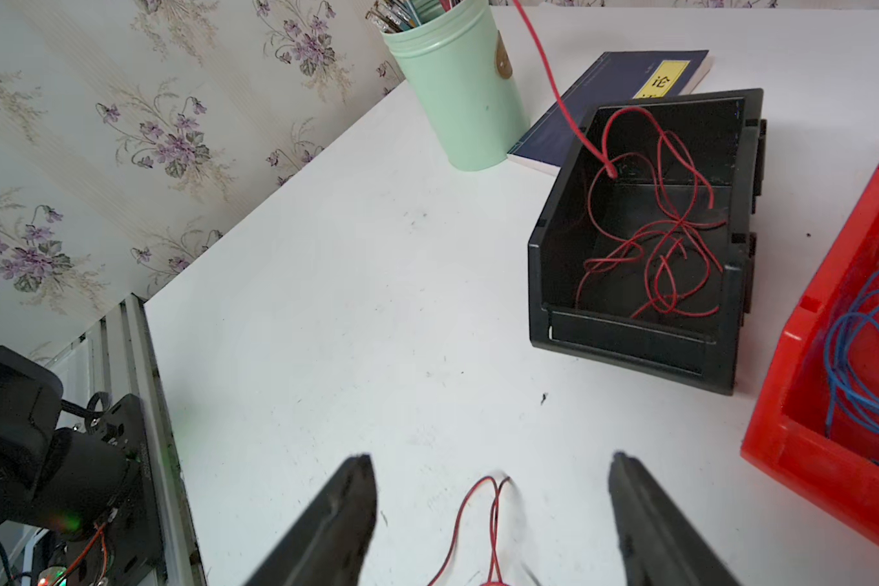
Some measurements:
Q1. To centre the red bin @ <864, 491> in a zoomed-in view, which direction should the image itself be dragged, left or right?
A1. left

Q2. Cutting the print down the middle and keeping only the left piece, would you still have most of the red bin @ <864, 491>?
A2. no

